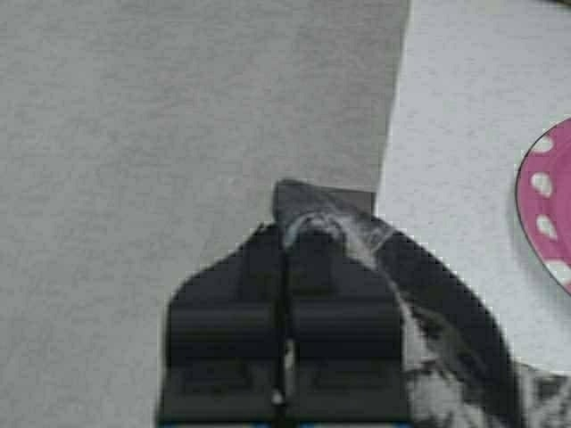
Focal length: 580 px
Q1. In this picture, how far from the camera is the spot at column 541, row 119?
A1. It's 0.392 m away.

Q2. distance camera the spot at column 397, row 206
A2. Close to 0.347 m.

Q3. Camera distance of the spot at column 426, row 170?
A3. Roughly 0.366 m from the viewpoint.

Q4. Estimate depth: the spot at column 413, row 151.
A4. Depth: 0.380 m.

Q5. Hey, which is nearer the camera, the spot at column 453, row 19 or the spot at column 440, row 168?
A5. That's the spot at column 440, row 168.

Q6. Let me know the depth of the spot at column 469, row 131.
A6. About 0.389 m.

